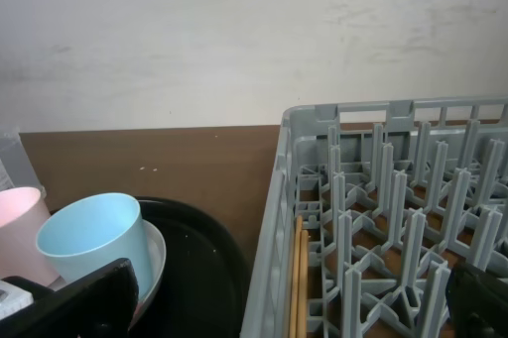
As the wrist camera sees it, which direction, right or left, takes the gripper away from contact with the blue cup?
right

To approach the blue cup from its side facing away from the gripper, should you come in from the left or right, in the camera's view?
left

